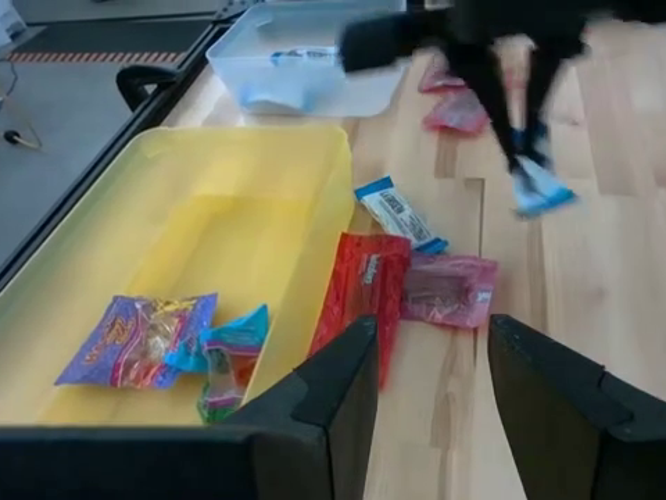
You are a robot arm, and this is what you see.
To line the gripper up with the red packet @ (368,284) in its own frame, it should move 2.8 cm left and 6.7 cm down.
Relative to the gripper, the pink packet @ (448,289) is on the right.
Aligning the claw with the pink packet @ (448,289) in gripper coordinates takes 2.6 cm right and 6.8 cm down.
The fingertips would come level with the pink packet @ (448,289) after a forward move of 17.6 cm.
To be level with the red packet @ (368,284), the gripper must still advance 18.1 cm.
